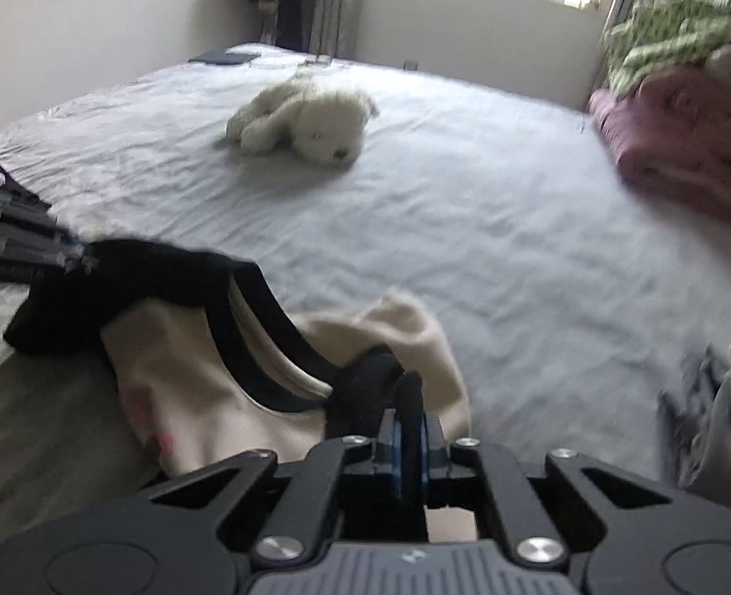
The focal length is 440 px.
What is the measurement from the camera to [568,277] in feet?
1.578

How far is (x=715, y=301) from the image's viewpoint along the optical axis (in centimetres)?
46.6

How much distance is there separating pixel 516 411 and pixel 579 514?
0.270 m

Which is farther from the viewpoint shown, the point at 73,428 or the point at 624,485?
the point at 73,428

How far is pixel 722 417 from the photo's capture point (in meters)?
0.235

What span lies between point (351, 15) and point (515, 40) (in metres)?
0.979

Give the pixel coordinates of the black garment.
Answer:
[365,389]

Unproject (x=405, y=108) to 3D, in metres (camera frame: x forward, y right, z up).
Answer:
(1.022, 0.090, 0.465)

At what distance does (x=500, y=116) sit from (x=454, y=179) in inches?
21.82

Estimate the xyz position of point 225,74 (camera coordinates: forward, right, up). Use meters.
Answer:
(1.274, -0.472, 0.726)

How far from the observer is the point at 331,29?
91.37 inches

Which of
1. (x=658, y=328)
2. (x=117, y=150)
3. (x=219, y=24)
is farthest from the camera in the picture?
(x=219, y=24)

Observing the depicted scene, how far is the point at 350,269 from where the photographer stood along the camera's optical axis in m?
0.452

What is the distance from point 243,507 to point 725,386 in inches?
13.78

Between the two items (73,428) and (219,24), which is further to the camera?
(219,24)

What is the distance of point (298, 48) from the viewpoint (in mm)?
2463

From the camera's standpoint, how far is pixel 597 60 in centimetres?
191.9

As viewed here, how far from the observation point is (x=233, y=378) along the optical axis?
27.4 centimetres

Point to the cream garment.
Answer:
(216, 389)
